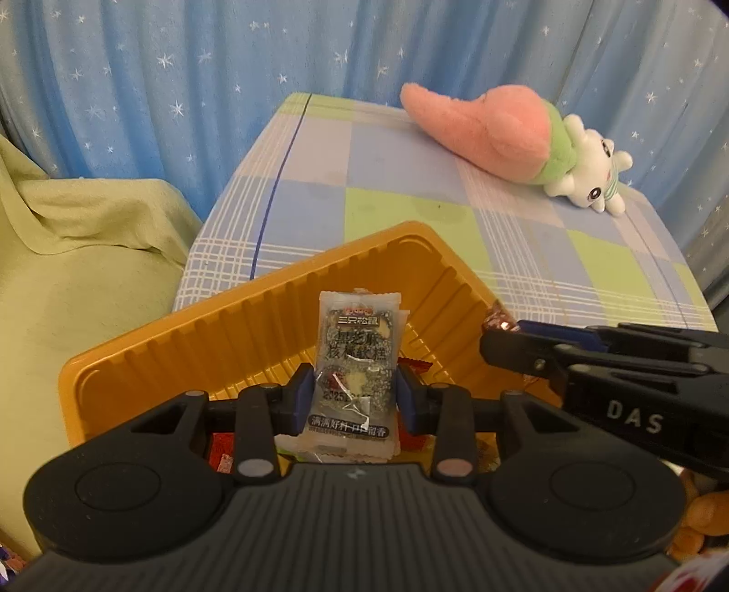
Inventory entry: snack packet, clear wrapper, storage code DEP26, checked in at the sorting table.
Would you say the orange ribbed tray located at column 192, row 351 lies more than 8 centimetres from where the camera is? yes
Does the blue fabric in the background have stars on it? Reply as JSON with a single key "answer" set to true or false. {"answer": true}
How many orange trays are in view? one
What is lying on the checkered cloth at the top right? a pink, green and white plush toy
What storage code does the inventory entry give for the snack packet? DEP26
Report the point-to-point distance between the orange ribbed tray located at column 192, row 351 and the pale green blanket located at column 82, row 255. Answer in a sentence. The Euclidean distance from the orange ribbed tray located at column 192, row 351 to the pale green blanket located at column 82, row 255 measures 74.7 centimetres.
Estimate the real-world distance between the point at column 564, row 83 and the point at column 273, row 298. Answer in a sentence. The distance separating the point at column 564, row 83 and the point at column 273, row 298 is roughly 65.0 centimetres.
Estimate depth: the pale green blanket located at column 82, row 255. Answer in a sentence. From where the picture was taken, the pale green blanket located at column 82, row 255 is about 63.9 centimetres away.
